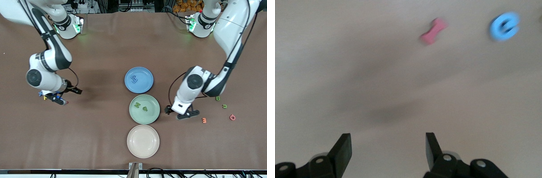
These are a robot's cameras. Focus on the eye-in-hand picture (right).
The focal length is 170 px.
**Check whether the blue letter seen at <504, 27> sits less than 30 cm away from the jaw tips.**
yep

